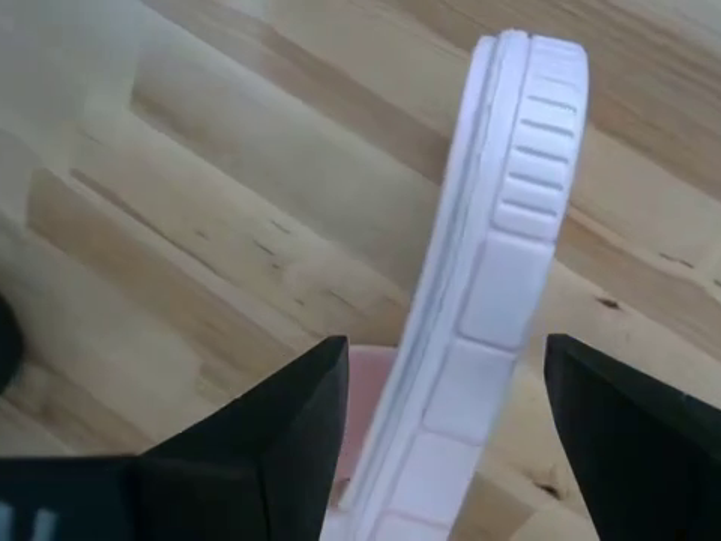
<question>Pixel (266, 241) is how far from pixel (597, 344)?
Options: 9.0 centimetres | 14.2 centimetres</question>
<answer>14.2 centimetres</answer>
<question>Could you figure out which of pixel (211, 295) and pixel (383, 151) is farther away?
Options: pixel (211, 295) | pixel (383, 151)</question>
<answer>pixel (211, 295)</answer>
<question>So how far away from us is pixel (266, 241) in this picture?
Options: 31.8 centimetres | 14.9 centimetres | 21.7 centimetres | 10.2 centimetres</question>
<answer>21.7 centimetres</answer>
